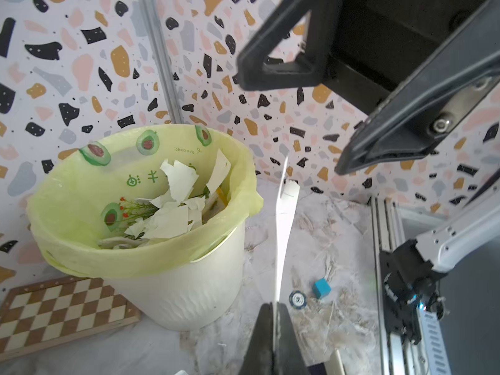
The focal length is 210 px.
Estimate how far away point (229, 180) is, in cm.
36.0
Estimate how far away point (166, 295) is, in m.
0.28
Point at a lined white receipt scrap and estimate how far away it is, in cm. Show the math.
Location: (222, 168)
Endpoints: (213, 191), (225, 156)
Apparent span = √((225 − 213)² + (191 − 156)²) = 37 px
Real span ≈ 6.4 cm
Distance from the camera = focal length × real span ÷ apparent span = 210 × 6.4 ÷ 37 = 36.3 cm
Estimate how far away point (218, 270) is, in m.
0.32
